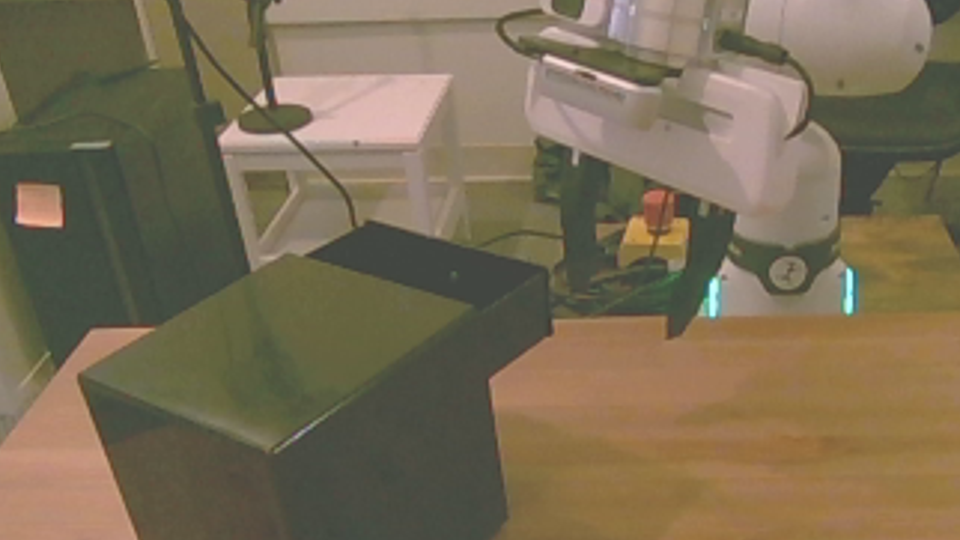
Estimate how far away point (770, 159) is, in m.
0.657
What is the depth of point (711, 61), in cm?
67.3
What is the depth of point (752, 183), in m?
0.666
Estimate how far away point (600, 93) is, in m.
0.730
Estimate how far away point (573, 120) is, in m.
0.750
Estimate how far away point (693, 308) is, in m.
0.748
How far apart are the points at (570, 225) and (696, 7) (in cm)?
18.1
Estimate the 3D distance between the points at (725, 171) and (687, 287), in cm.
8.3
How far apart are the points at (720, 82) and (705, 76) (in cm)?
1.1
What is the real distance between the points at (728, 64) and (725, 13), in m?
0.028
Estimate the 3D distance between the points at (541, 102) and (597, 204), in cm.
7.5
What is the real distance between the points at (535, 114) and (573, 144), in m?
0.038
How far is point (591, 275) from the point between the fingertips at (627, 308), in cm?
4.1
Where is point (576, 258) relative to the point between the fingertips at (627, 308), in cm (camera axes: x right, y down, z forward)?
-3.4, -3.5, 0.6
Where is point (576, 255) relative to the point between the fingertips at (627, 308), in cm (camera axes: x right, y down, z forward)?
-3.4, -3.7, 0.6
